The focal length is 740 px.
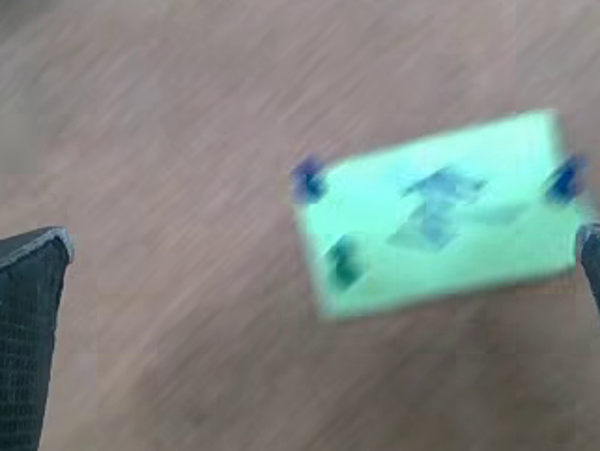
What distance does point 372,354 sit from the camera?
0.189m

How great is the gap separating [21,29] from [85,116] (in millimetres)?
67

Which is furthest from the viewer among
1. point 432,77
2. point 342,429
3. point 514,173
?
point 432,77

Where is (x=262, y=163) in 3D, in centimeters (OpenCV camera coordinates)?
(-1.2, -2.0, 23.5)

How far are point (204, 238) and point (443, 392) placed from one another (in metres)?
0.083

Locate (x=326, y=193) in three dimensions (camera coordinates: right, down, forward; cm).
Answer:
(0.8, -1.0, 22.2)

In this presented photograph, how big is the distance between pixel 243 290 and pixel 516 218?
0.255ft

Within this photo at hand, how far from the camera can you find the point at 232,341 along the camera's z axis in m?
0.197

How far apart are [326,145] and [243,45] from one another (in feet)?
0.201

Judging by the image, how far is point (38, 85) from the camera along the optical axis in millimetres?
273

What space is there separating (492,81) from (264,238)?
9.2cm

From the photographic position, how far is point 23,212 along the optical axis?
235mm

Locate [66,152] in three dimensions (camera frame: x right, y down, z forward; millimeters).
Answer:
(-80, -25, 250)

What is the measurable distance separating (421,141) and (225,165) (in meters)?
0.062

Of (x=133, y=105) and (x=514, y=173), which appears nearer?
(x=514, y=173)

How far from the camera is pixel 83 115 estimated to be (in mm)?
260

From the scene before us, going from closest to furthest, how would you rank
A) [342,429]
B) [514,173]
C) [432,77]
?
[342,429], [514,173], [432,77]

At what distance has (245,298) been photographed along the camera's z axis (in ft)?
0.672

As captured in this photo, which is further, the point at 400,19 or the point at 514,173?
the point at 400,19

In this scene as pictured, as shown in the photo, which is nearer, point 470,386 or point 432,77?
point 470,386

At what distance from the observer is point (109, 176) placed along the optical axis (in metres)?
0.240

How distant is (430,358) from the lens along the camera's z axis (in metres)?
0.185

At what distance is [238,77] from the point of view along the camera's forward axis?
0.855 feet
